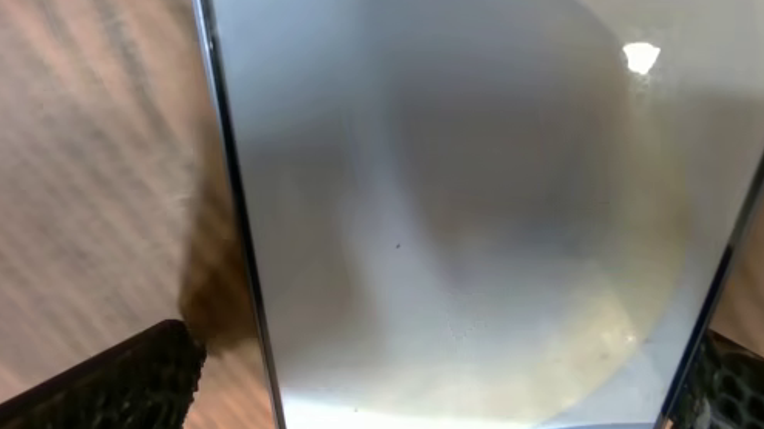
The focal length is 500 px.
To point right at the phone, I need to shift 1 cm to the right and 5 cm up.
